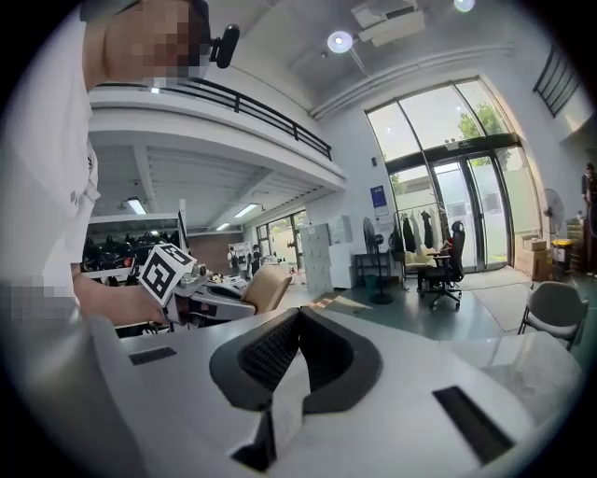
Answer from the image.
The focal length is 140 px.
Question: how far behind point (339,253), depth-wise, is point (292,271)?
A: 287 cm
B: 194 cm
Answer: B

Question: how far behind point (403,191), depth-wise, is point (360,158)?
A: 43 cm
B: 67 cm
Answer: A

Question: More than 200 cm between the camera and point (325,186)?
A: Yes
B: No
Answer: A

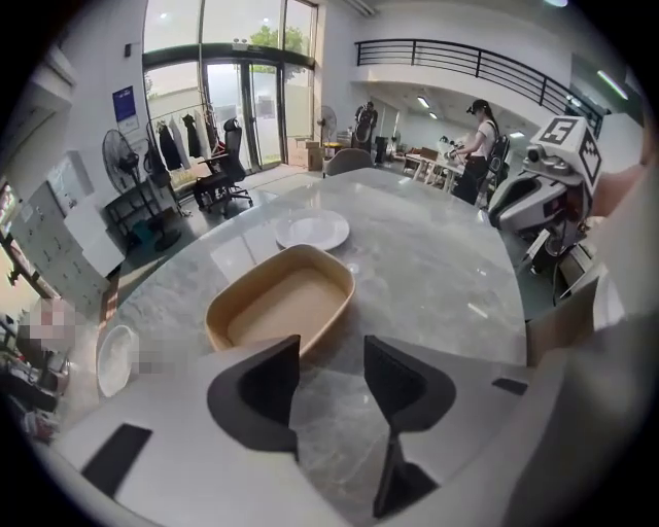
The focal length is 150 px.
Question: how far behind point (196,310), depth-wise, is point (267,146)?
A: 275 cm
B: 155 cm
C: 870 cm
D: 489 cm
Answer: A

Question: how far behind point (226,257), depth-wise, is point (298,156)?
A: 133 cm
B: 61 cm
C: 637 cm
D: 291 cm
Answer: D

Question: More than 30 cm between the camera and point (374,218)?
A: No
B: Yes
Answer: B

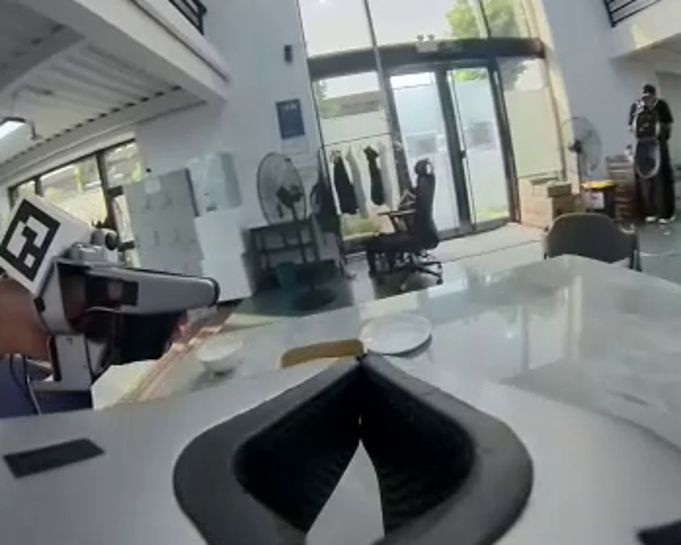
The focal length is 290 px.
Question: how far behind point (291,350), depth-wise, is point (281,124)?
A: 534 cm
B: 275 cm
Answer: B

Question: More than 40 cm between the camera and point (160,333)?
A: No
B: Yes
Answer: A

